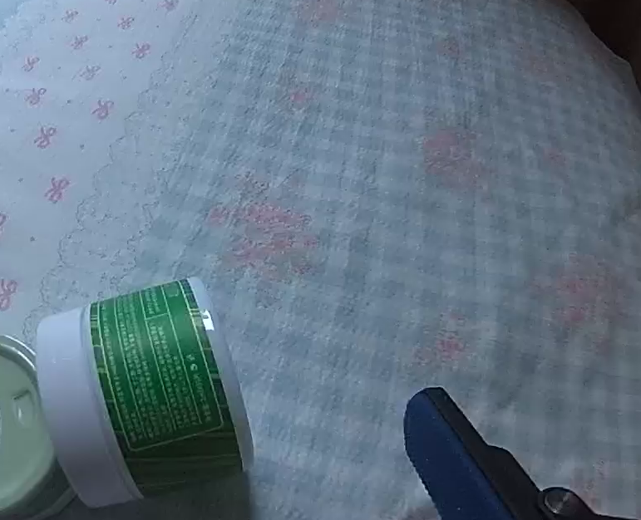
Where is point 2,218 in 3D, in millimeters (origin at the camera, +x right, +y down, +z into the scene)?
(-157, -21, 218)

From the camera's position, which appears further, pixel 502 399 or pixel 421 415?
pixel 502 399

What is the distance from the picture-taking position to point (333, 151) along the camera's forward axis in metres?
0.270

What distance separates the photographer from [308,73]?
30.3 centimetres

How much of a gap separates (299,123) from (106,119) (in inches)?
4.30

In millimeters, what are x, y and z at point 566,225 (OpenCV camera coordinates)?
(143, -18, 268)

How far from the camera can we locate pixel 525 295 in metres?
0.237

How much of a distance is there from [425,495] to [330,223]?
0.129 meters

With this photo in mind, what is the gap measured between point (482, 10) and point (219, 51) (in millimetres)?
232

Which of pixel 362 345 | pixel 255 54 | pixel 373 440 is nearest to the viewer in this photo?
pixel 373 440

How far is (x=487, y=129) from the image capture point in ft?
0.981

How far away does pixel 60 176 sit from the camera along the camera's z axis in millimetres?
236

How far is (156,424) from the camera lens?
129mm

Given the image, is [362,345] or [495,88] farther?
[495,88]

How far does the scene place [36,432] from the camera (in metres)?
0.138

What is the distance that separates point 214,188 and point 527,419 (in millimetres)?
184

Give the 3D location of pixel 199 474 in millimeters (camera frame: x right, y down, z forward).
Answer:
(-33, 64, 139)

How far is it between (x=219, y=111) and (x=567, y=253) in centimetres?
20.9

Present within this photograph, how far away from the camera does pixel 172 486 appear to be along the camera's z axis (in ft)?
0.453

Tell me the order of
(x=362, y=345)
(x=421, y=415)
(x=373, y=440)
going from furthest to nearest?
1. (x=362, y=345)
2. (x=373, y=440)
3. (x=421, y=415)

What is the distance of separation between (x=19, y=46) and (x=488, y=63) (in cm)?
33.6

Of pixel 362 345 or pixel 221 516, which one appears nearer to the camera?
pixel 221 516

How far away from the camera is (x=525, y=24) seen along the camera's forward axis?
0.385 meters
